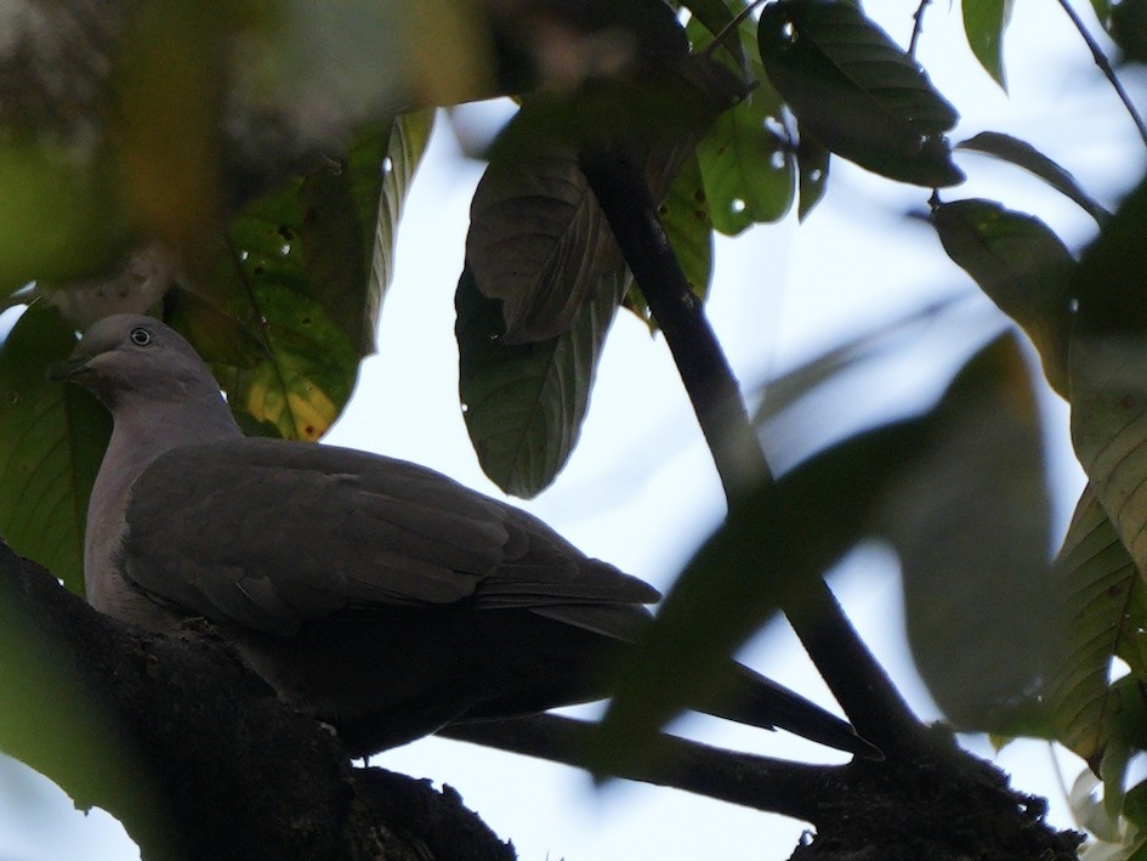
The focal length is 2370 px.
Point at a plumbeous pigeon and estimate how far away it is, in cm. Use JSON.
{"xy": [353, 566], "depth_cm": 102.8}
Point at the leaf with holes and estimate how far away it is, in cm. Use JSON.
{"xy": [1089, 628], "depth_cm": 82.6}
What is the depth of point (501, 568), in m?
1.020
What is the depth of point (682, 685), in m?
0.466
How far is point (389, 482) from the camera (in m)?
1.074
